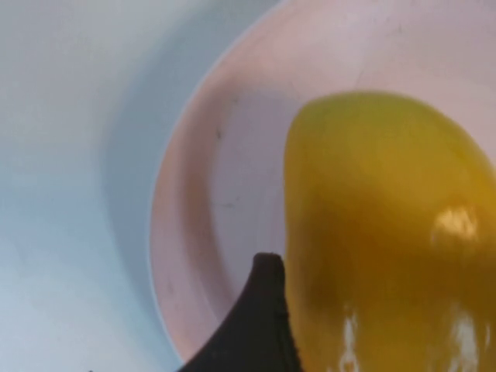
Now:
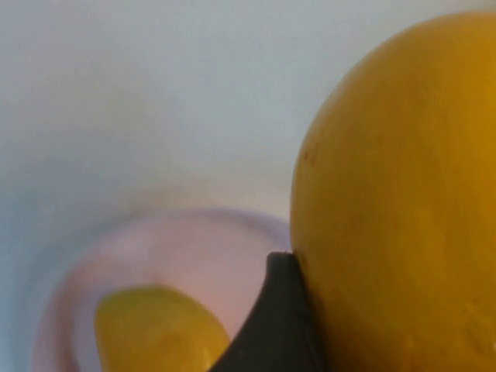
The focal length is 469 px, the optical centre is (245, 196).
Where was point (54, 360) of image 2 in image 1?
[186, 182]
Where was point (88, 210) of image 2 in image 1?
out of view
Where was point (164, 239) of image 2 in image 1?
[413, 41]
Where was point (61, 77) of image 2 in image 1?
out of view
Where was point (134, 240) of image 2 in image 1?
[363, 30]
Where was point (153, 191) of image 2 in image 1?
out of view
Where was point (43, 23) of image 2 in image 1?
out of view
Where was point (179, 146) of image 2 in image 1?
out of view
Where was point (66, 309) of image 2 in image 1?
[222, 112]
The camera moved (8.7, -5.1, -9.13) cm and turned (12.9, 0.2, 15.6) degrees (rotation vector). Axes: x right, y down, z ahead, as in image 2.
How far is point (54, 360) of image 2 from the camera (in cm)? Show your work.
Same point in image 1: (186, 182)
Lens distortion: small
With the camera's turn undone = (186, 182) rotated by (-12.9, -0.2, -15.6) degrees = (196, 305)
Shift in x = 196 − 54 = 142 px
Pixels from centre = 196 − 245 = -49 px
Depth = (focal length × move right − pixels from centre × move ahead) / shift = (469 × 8.7 − (-49) × (-9.13)) / 142 = (4080.3 − 447.37) / 142 = 3632.93 / 142 = 25.6 cm
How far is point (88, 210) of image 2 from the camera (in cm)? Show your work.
Same point in image 1: out of view, so can't triangulate
Estimated depth ≈ 25.7 cm
